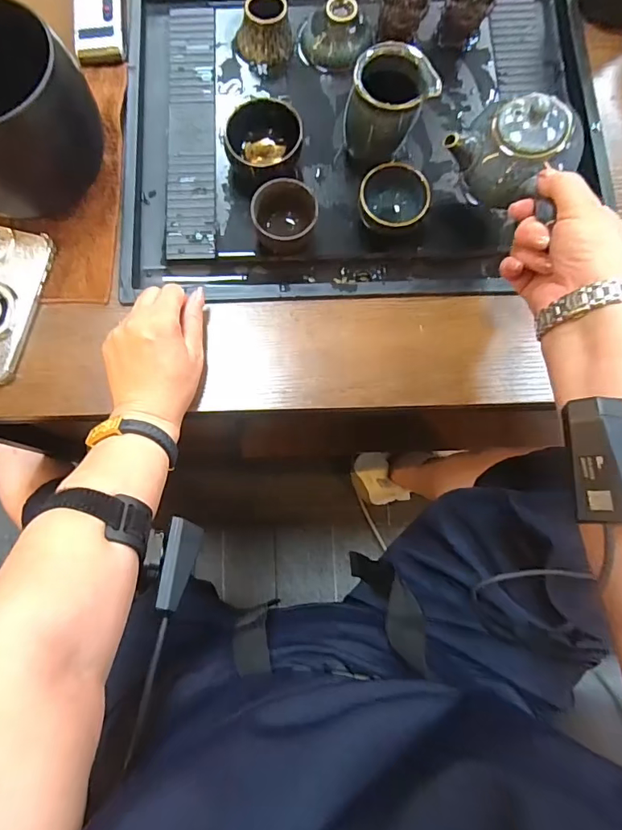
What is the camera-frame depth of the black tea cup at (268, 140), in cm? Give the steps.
Opposite edges: (250, 99), (250, 196)
True size across the view ≈ 9.5 cm
Size in the image = 196 - 99 = 97 px
Focal length ≈ 470 px
Depth = focal length * true size / size in the image = 470 * 9.5 / 97 = 46.0 cm
